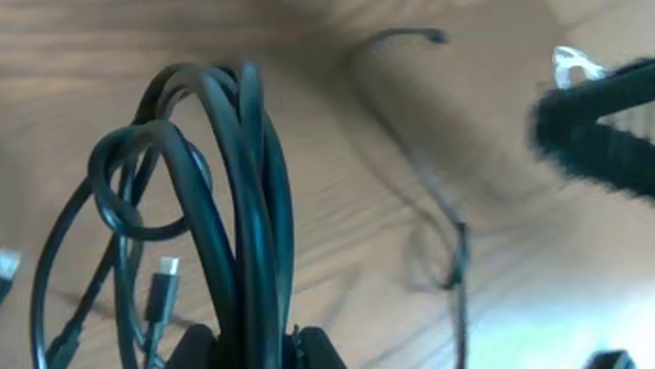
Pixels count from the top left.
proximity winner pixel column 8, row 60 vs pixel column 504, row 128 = pixel column 8, row 60
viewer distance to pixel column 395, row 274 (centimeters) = 47.9
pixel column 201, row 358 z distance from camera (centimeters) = 7.9
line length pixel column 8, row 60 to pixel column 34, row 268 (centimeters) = 12.0
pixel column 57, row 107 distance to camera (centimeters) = 33.4
